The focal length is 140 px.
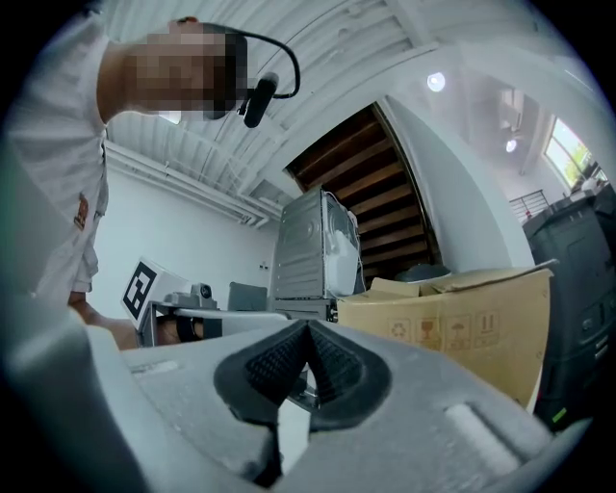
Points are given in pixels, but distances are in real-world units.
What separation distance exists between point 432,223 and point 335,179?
1613 mm

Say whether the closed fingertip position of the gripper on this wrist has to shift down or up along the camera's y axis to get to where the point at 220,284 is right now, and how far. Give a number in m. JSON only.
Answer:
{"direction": "down", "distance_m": 0.543}

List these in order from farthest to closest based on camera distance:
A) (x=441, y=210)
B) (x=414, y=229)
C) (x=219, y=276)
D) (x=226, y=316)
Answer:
(x=219, y=276) → (x=414, y=229) → (x=441, y=210) → (x=226, y=316)

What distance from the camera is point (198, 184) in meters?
1.768

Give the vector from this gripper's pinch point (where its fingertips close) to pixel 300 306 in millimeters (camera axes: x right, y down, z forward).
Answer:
(-47, 325, 745)

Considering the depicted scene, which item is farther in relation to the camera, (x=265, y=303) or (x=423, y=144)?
(x=265, y=303)

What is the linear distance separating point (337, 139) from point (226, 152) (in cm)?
144.1

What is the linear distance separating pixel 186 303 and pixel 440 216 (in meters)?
1.854

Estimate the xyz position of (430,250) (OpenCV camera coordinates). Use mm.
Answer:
(1681, 80, 1683)

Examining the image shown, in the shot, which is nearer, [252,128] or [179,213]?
[252,128]

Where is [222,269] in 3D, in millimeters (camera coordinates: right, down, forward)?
(-1354, 375, 2061)

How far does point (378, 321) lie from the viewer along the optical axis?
296 millimetres

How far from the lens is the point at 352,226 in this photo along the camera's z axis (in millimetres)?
1285

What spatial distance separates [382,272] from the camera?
2234mm

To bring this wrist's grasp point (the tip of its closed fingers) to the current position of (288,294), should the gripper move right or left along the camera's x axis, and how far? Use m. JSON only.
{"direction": "left", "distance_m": 0.137}

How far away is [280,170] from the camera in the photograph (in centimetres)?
171.5

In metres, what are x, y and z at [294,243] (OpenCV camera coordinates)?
(-0.116, -0.015, 1.076)

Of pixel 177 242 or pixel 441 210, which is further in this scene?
pixel 177 242

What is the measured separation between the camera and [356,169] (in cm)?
155.7

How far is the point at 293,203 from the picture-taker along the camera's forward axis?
126.1 centimetres

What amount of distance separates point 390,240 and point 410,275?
98.7 centimetres

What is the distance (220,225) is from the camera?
224.2 centimetres

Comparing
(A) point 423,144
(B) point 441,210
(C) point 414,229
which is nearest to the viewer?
(A) point 423,144

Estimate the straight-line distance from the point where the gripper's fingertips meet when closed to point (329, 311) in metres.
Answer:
0.720

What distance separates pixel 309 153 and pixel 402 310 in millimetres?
1963

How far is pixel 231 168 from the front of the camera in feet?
6.061

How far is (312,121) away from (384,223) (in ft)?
4.818
